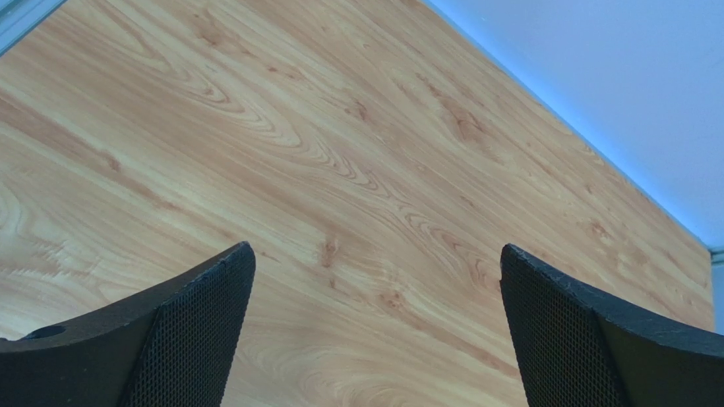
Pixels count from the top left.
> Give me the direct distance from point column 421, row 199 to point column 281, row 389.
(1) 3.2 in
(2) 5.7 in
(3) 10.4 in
3
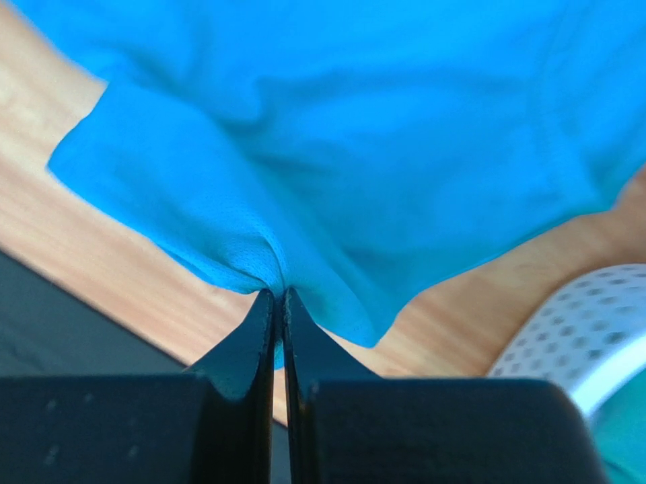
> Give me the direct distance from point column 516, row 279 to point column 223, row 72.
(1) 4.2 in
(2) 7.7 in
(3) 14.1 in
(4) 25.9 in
2
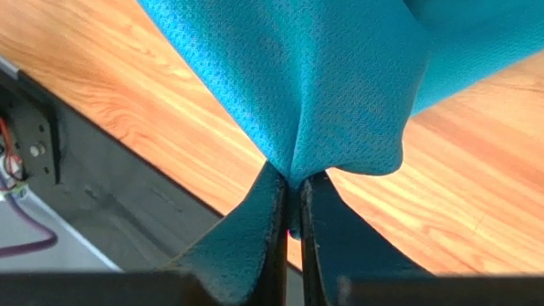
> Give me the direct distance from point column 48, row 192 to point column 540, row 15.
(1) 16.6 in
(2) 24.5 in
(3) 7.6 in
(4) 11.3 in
1
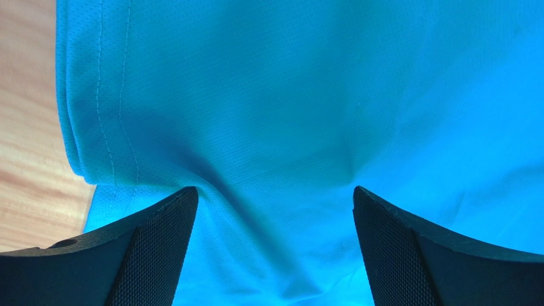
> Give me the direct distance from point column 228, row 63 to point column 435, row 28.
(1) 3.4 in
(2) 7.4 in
1
